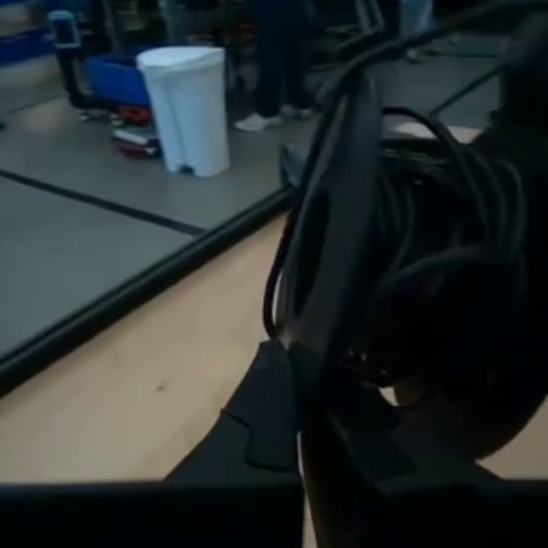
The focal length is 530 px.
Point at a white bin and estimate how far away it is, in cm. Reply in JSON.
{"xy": [182, 69], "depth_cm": 257.1}
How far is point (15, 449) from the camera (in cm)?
32.9
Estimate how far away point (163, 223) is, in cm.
245.7
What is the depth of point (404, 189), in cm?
10.6
